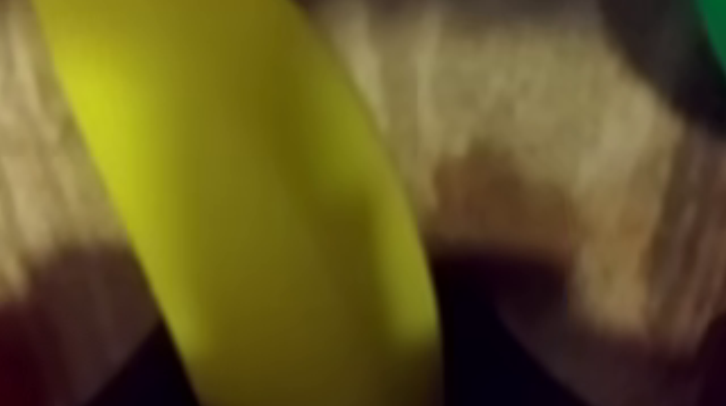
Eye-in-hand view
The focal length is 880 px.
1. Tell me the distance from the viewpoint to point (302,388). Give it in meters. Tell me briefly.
Point (302,388) appears at a camera distance of 0.096m.
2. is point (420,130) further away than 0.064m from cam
yes
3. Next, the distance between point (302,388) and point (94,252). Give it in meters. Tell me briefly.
Measured point to point, point (302,388) and point (94,252) are 0.059m apart.
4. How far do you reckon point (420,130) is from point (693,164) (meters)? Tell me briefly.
Point (420,130) and point (693,164) are 0.044m apart.
